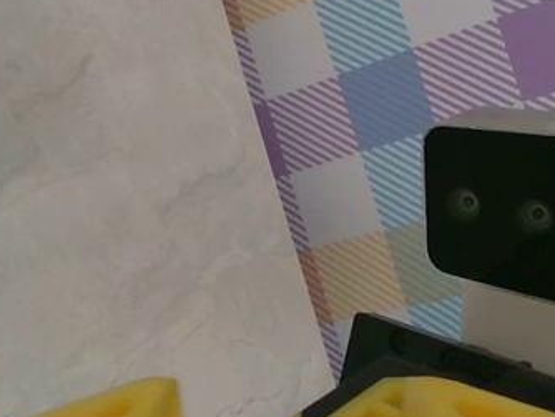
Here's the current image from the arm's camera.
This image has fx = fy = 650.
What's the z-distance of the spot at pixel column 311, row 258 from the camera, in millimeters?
Approximately 756 mm.
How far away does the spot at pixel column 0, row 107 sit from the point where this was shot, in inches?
Estimated at 14.9 in.
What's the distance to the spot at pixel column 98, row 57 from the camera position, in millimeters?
Roughly 472 mm from the viewpoint.
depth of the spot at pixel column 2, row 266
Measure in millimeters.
355 mm from the camera.
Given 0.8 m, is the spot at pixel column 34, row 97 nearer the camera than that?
yes
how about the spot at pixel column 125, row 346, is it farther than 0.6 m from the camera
no
